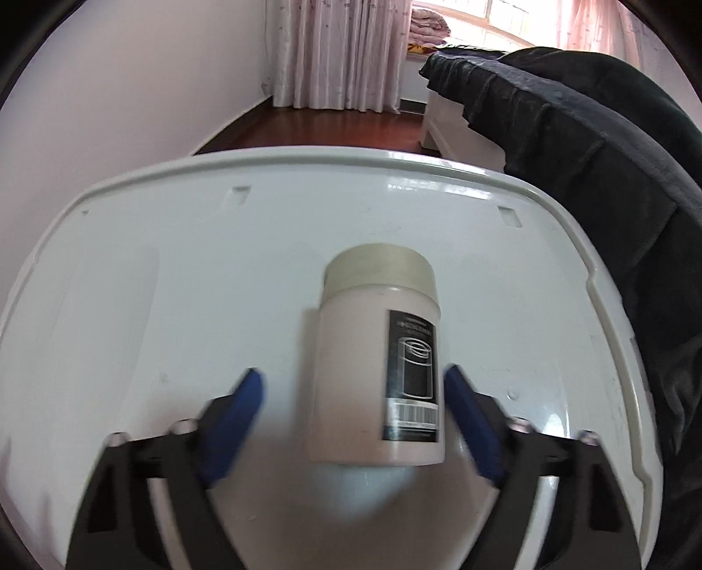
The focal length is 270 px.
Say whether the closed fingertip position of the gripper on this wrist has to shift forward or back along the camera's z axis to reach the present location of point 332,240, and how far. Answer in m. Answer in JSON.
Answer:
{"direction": "forward", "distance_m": 0.029}

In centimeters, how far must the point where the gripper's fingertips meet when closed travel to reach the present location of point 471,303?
7.4

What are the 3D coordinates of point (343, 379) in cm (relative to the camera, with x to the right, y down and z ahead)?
(-0.3, 2.3, 8.2)

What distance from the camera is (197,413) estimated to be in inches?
3.78

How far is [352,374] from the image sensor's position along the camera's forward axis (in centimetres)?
8.1

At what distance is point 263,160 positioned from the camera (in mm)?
211

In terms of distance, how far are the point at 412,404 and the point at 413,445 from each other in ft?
0.043

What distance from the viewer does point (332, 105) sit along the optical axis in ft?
4.395

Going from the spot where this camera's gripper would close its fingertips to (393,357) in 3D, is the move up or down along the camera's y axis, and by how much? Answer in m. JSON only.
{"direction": "up", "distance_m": 0.020}

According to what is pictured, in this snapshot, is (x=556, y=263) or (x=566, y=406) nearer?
(x=566, y=406)

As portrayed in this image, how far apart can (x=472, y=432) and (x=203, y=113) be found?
1.247 meters

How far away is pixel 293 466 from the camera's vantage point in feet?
0.293

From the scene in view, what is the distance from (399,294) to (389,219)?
0.095 metres

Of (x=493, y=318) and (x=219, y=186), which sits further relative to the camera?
(x=219, y=186)

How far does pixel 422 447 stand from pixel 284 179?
0.204 metres

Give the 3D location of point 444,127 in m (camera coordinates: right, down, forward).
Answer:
(0.330, -0.642, 0.781)

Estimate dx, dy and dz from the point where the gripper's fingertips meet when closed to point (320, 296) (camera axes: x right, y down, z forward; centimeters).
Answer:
(-1.8, -4.1, 0.6)

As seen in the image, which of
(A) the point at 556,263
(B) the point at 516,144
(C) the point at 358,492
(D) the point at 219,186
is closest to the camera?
(C) the point at 358,492

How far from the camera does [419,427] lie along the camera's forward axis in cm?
7.5

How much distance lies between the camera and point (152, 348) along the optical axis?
11.0cm

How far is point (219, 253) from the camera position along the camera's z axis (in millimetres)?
148

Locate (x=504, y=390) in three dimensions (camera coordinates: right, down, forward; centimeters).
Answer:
(7.3, 4.1, 11.0)

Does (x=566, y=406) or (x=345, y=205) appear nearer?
(x=566, y=406)

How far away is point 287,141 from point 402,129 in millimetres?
643

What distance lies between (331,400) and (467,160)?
769mm

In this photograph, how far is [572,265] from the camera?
16.7cm

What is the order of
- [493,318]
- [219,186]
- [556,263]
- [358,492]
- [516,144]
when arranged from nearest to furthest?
[358,492] → [493,318] → [556,263] → [219,186] → [516,144]
